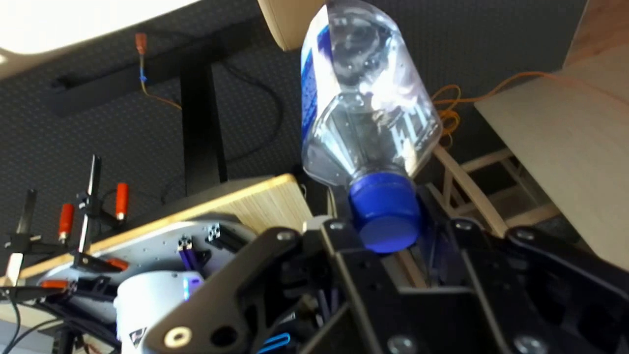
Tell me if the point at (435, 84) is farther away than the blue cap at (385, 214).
Yes.

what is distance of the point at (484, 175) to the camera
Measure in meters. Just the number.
1.807

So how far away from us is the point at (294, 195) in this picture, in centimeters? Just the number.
69.3

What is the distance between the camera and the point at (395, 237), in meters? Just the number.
0.151

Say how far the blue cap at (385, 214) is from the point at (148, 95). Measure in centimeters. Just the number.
126.1

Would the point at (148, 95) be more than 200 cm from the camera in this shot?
No.

